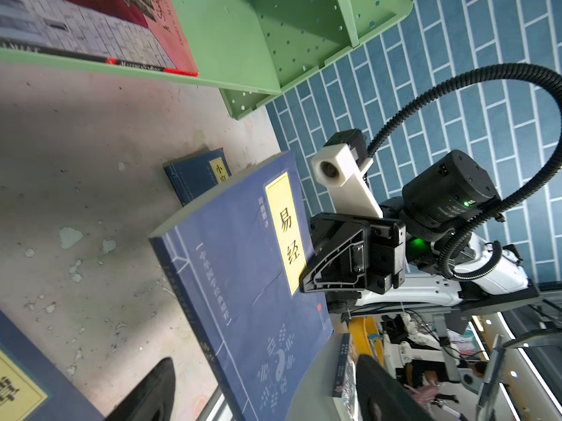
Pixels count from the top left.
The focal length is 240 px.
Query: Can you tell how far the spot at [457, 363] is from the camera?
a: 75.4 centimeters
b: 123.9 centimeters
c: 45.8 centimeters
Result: a
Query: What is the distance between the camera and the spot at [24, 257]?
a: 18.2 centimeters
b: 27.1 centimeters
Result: a
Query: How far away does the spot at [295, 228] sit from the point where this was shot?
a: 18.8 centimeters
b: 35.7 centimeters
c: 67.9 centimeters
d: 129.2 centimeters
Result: a
